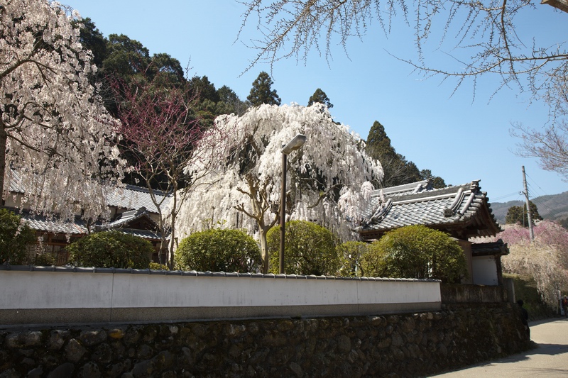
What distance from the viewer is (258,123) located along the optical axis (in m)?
13.0

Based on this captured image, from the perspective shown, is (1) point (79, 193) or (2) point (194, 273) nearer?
(2) point (194, 273)

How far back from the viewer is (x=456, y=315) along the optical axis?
9.56m

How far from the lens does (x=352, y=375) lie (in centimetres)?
655

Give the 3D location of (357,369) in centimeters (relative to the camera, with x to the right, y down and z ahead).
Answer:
(119, 292, 670)

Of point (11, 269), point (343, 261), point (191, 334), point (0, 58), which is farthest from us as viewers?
point (343, 261)

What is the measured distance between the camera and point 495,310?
11.3 meters

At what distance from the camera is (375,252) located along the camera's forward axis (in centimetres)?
984

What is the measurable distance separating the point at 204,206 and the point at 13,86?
6339 millimetres

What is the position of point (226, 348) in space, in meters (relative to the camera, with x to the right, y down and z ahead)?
(-0.73, 2.04, 5.28)

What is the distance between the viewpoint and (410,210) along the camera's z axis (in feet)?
47.2

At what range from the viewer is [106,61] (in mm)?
27688

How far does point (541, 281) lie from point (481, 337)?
16492mm

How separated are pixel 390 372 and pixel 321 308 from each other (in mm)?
1775

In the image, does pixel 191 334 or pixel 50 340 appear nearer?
pixel 50 340

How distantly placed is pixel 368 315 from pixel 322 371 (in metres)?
1.75

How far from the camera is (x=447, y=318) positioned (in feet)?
30.3

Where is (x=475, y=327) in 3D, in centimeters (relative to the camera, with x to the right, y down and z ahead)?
(465, 336, 1003)

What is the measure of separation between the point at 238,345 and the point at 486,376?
16.7 ft

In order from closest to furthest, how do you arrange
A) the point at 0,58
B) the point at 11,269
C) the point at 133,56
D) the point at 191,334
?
1. the point at 11,269
2. the point at 191,334
3. the point at 0,58
4. the point at 133,56

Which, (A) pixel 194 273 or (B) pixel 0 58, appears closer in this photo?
(A) pixel 194 273

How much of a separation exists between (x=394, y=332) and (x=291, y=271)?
2.27 metres

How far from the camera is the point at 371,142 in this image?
122 ft
